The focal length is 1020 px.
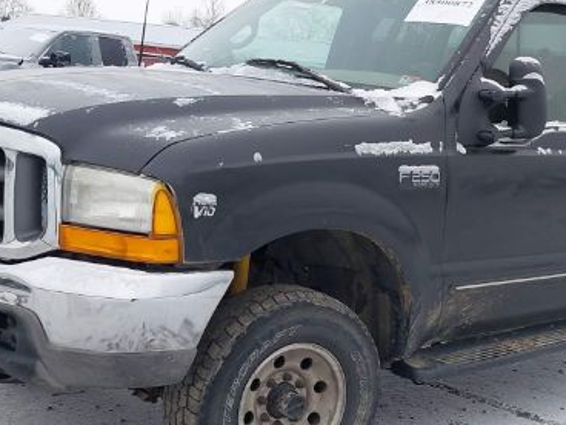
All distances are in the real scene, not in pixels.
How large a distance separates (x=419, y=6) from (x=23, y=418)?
2.46 meters

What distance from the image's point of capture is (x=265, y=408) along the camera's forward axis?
11.8 ft

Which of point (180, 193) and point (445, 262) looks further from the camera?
point (445, 262)

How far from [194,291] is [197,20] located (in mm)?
39621

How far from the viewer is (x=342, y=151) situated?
3.60m

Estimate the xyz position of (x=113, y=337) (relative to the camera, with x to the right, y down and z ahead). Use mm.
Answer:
(-520, 386, 3151)

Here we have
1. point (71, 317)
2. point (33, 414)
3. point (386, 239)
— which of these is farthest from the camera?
point (33, 414)

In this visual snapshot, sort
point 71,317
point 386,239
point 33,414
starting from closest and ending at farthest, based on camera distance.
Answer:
point 71,317
point 386,239
point 33,414

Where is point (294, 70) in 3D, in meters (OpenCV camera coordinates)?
(0.05, -0.59, 4.31)

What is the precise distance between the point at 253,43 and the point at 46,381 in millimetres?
2085

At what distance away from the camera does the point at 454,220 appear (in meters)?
3.98

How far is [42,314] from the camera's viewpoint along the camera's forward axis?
10.4ft

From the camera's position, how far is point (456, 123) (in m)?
3.97

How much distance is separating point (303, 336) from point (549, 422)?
1.82m

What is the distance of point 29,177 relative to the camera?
3.32 m

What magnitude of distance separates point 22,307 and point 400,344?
4.97 feet

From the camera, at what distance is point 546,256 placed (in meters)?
4.44

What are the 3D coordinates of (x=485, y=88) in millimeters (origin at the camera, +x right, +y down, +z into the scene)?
(797, -488, 4000)

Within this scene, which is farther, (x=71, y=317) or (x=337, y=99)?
(x=337, y=99)

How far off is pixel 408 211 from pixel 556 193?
934mm

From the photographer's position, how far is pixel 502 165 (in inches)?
163

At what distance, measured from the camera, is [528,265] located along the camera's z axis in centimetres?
436

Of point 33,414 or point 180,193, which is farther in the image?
point 33,414
